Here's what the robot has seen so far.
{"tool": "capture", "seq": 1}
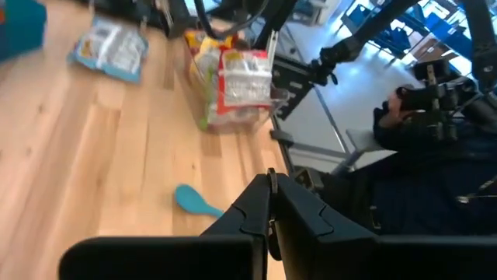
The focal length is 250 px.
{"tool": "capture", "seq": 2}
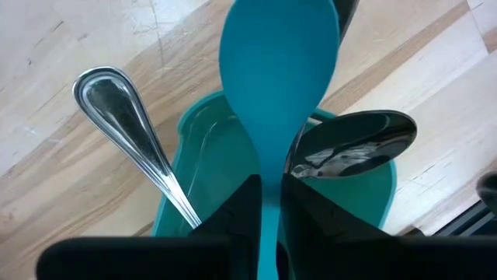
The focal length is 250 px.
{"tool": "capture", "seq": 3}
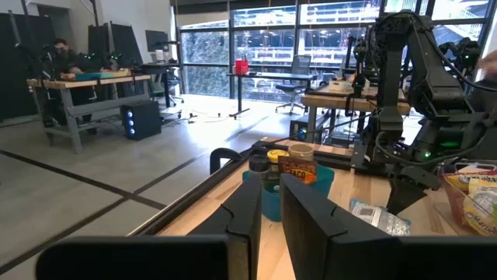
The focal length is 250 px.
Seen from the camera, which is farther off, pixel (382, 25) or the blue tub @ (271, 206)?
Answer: Pixel (382, 25).
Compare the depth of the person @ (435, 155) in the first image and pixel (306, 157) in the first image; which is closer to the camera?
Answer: The person @ (435, 155) in the first image.
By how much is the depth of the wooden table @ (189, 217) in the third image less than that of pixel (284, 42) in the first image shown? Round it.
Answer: 8 feet.
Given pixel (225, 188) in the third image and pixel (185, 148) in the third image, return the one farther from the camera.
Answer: Pixel (185, 148) in the third image.
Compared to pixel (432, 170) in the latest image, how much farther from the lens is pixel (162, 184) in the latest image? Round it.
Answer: Approx. 6 feet.
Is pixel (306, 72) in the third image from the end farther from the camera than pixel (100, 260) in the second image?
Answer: Yes.
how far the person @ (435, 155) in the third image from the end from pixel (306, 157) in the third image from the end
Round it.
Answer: Approx. 4 feet.
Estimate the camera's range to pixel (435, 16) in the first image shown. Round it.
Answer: Approx. 12 feet.
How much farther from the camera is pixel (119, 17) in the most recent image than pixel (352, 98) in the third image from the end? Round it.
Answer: 5 feet.
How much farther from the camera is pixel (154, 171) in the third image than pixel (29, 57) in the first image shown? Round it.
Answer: 7 feet.
